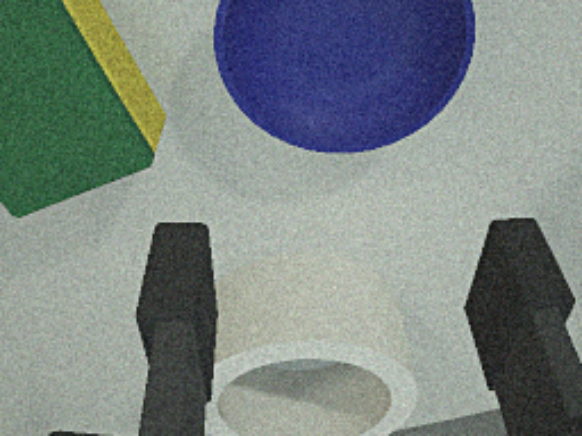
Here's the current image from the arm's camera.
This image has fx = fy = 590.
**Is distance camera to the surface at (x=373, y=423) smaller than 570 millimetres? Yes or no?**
yes

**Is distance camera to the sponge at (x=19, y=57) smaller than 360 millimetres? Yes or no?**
yes

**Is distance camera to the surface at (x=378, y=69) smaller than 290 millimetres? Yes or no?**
yes

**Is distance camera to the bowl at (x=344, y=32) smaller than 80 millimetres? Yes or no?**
no

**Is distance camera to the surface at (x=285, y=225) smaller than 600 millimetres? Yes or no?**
yes

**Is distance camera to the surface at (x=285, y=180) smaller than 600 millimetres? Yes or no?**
yes

